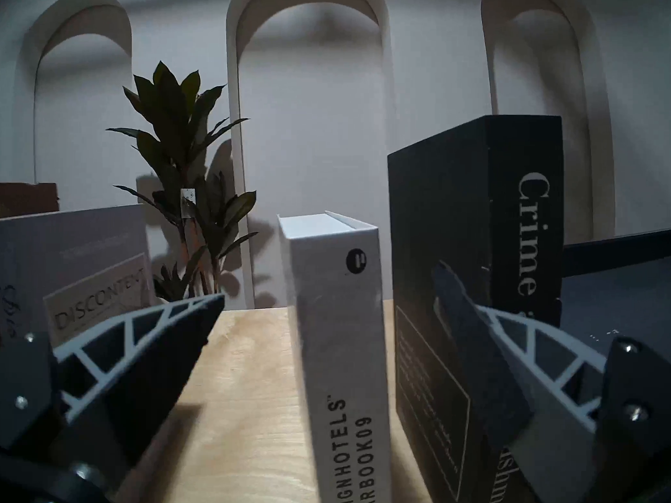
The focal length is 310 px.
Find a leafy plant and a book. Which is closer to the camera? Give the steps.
Leafy plant: pixel (175, 108), depth ≈ 117.8 cm
Book: pixel (331, 255), depth ≈ 15.4 cm
Depths: 15.4 < 117.8
Answer: book
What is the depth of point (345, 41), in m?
1.646
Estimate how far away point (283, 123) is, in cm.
166.8
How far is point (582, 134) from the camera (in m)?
1.725
